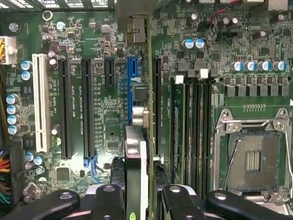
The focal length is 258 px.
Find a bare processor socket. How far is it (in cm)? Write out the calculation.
Location: (256, 158)
Endpoints: (252, 119), (252, 192)
Size in pixels = 192 - 119 = 73 px
Actual size ≈ 7.3 cm
Distance = focal length · actual size / size in pixels = 258 · 7.3 / 73 = 25.8 cm
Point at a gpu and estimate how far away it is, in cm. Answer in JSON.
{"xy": [136, 165], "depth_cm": 13.2}
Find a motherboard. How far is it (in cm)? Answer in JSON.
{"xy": [92, 33], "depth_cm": 23.2}
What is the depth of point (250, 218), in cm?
8.6
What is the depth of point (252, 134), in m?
0.243
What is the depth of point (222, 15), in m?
0.232
